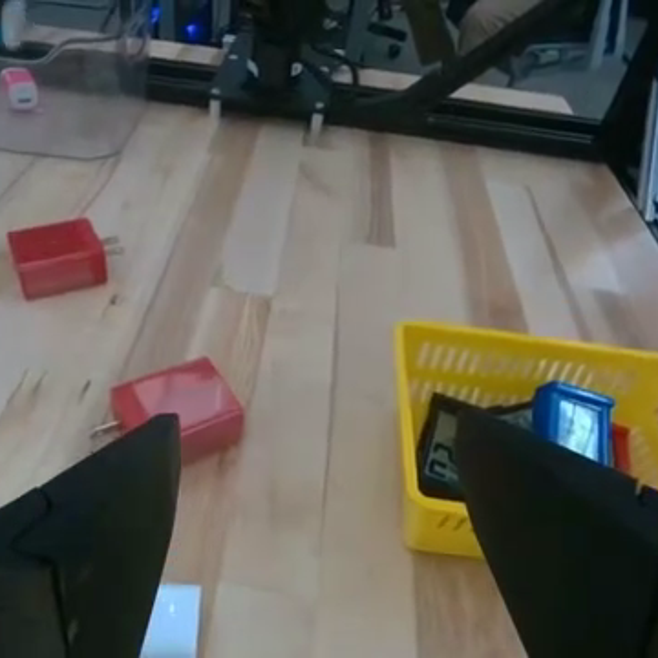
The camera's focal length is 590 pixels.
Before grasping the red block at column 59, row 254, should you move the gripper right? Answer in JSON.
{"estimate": false}
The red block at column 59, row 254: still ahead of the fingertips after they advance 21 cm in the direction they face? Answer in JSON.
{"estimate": true}
